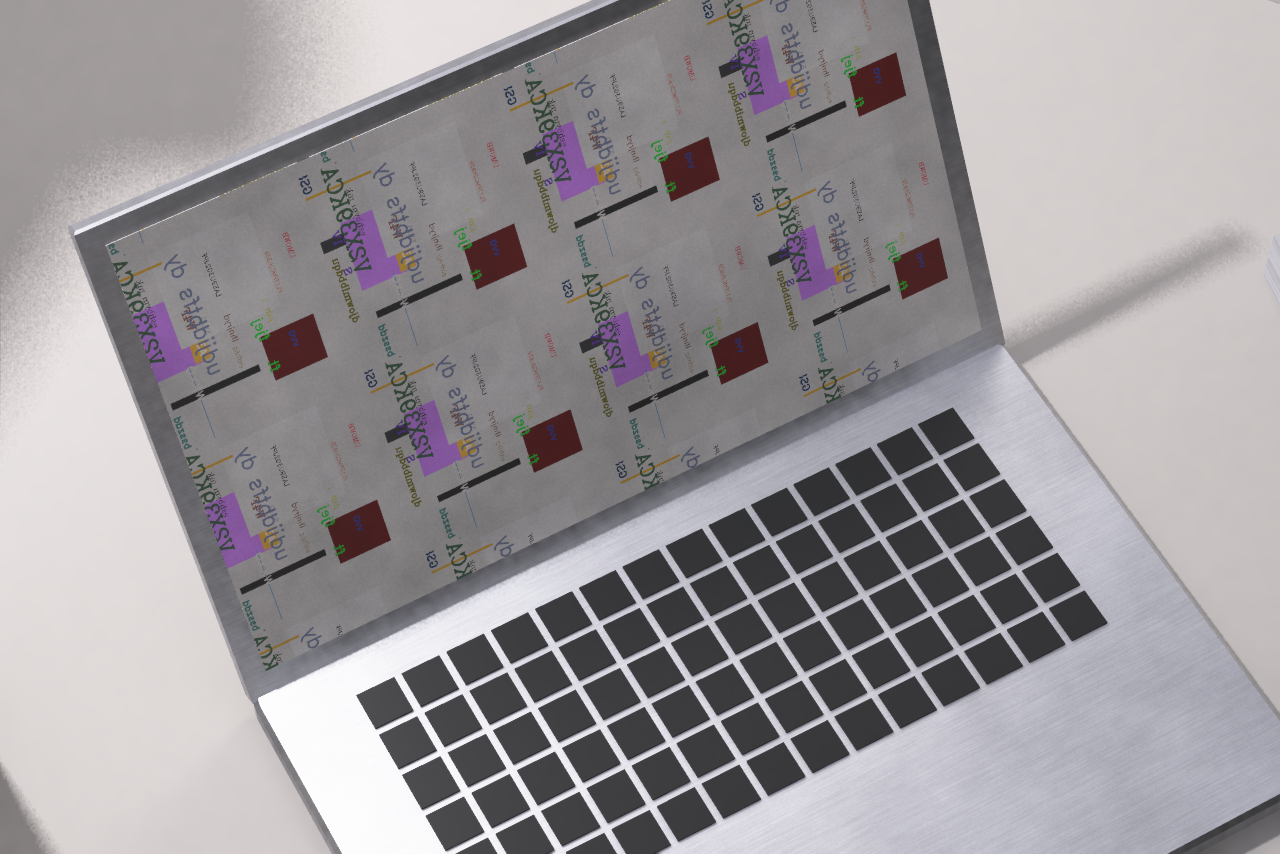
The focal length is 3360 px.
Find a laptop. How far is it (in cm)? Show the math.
Location: (660, 466)
Edge pixels: (252, 703), (1023, 371)
Apparent size = √((1023 − 252)² + (703 − 371)²) = 839 px
True size ≈ 33.3 cm
Depth = focal length × true size ÷ apparent size = 3360 × 33.3 ÷ 839 = 133.4 cm
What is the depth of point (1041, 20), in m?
1.448
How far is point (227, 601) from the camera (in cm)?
123.8
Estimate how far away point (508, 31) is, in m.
1.445
